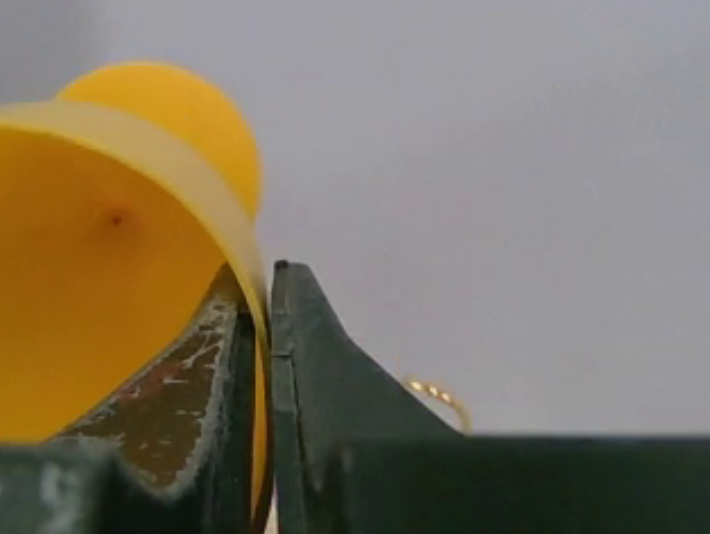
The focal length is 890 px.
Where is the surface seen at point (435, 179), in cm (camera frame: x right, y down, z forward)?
(5.8, -6.4, 65.4)

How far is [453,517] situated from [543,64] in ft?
1.91

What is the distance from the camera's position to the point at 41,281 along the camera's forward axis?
0.18 meters

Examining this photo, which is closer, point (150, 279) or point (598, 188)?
point (150, 279)

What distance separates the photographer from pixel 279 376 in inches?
3.97

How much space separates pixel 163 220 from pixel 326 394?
10.1cm

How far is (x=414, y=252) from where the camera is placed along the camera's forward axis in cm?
68.5

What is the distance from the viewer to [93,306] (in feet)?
0.60

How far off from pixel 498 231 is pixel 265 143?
0.20m

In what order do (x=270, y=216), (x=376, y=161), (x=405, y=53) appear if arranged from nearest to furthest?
(x=405, y=53) < (x=376, y=161) < (x=270, y=216)

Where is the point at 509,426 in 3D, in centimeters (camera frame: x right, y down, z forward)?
(11.8, 12.1, 71.1)

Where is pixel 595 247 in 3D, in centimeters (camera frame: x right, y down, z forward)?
(16.4, -1.4, 62.3)

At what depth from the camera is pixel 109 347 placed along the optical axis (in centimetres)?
18.2

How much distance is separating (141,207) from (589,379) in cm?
53.4

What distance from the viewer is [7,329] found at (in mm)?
171

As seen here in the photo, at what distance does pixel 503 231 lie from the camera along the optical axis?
64.8 centimetres

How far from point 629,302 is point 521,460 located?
24.40 inches

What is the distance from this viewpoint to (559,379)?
2.219 ft

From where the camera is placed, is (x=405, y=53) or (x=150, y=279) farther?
(x=405, y=53)

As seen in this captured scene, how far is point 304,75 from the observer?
664mm

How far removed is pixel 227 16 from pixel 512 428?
1.273 ft

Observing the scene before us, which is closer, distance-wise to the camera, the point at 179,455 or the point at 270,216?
the point at 179,455

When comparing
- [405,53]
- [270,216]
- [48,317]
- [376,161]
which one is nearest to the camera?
[48,317]
